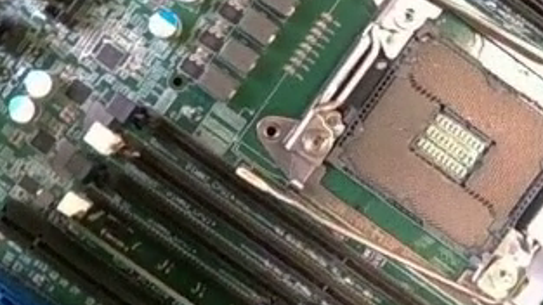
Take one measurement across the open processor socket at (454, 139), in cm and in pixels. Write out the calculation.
Actual span ≈ 6.3 cm
Edge pixels: (410, 216), (515, 36)
Span in the image = sqrt((515 - 410)^2 + (216 - 36)^2) = 208 px
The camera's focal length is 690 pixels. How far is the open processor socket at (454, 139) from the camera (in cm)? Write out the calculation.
Distance = focal length * actual span / span in the image = 690 * 6.3 / 208 = 20.9 cm
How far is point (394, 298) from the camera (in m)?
0.206
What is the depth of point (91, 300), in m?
0.213
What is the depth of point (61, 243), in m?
0.206
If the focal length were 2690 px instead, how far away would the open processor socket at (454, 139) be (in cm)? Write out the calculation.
Distance = focal length * actual span / span in the image = 2690 * 6.3 / 208 = 81.5 cm
